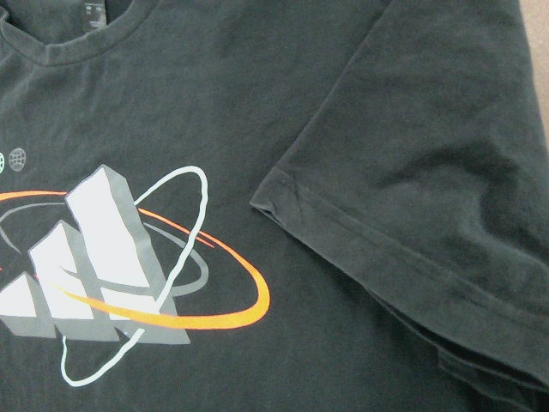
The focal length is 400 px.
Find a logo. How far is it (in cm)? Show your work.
Position in the image: (99, 283)
Edge pixels: (88, 177), (148, 342)
Size in the image = √((148 - 88)² + (342 - 177)²) = 176 px
Actual size ≈ 11.6 cm
Depth = focal length · actual size / size in the image = 400 · 11.6 / 176 = 26.4 cm
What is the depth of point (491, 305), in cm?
14.9
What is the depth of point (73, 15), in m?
0.278
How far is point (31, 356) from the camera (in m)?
0.271
